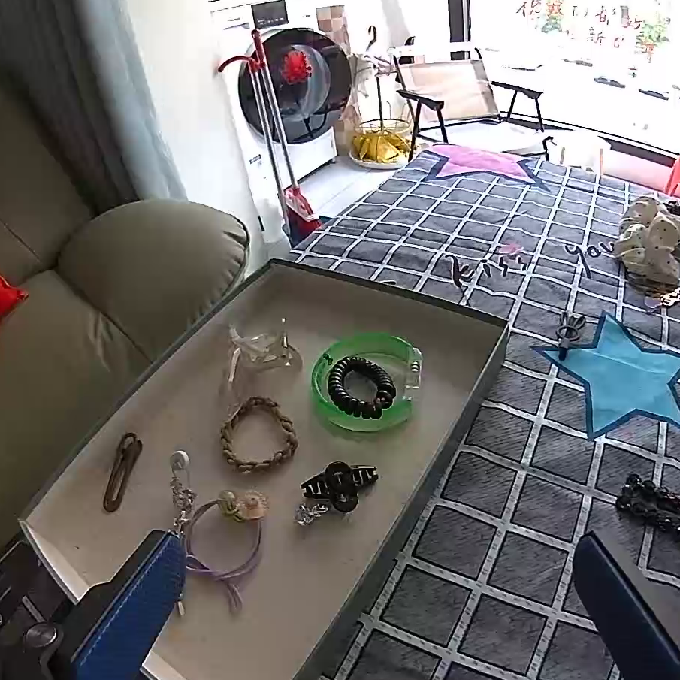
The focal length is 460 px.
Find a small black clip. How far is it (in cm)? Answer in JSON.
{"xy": [128, 448], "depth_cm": 29.4}
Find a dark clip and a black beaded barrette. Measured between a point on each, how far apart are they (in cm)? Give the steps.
Dark clip: pixel (337, 486), depth ≈ 24.8 cm
Black beaded barrette: pixel (663, 509), depth ≈ 23.6 cm
Offset in the image plane ≈ 19.5 cm
Depth offset = 24.8 - 23.6 = 1.2 cm
Distance = √(offset in the image plane² + depth offset²) = √(19.5² + 1.2²) = 19.5 cm
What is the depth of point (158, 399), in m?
0.317
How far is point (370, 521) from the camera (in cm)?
25.3
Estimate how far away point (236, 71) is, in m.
1.171
